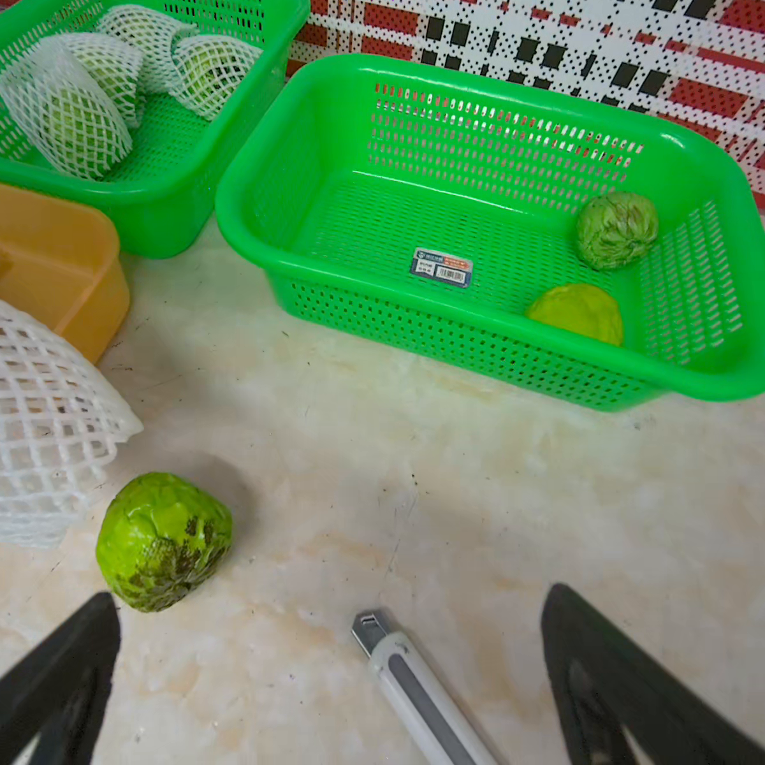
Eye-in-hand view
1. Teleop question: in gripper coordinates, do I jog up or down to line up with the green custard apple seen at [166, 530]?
Down.
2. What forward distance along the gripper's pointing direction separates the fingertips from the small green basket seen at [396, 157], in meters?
0.432 metres.
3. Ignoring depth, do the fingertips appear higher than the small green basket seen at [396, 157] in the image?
No.
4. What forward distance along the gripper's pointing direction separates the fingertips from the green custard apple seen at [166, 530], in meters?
0.101 metres.
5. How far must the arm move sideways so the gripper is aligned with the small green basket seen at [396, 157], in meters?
Right: 0.073 metres.
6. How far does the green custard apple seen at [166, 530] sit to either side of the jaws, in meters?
Left: 0.081 metres.
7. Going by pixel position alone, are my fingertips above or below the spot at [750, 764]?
Above.
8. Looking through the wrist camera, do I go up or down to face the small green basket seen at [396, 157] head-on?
Up.
